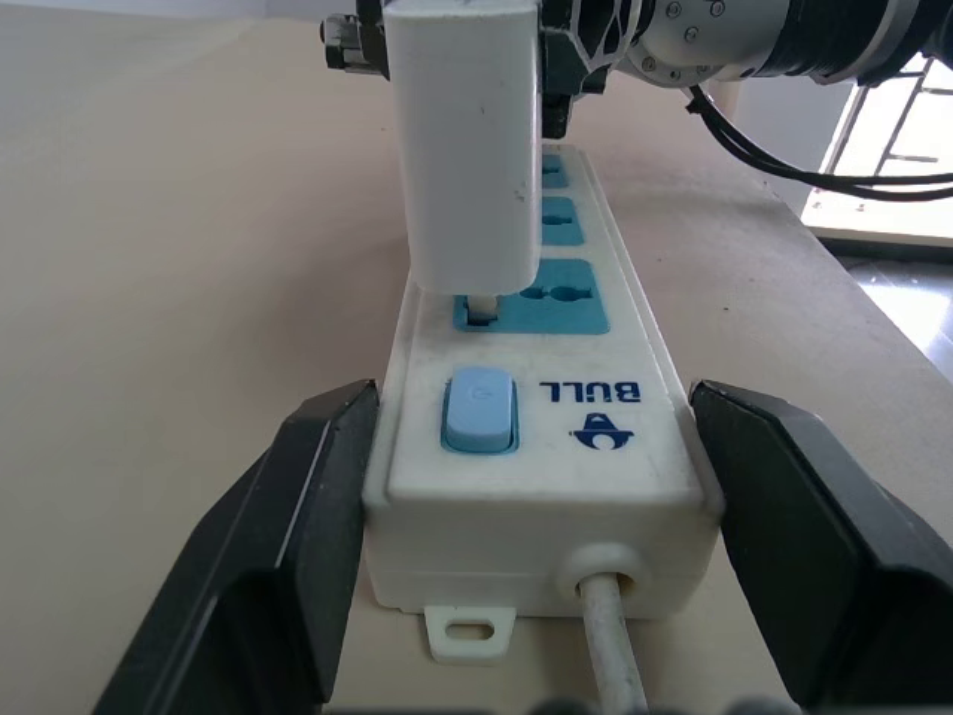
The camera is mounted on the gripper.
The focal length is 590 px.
> What's the blue switch seen at (481, 393)'s width?
12 mm.
> the depth at the power strip seen at (603, 484)?
A: 86 mm
B: 134 mm
A
> Report the point-to-point distance between the power strip seen at (603, 484) and the blue switch seen at (481, 393).
25 mm.
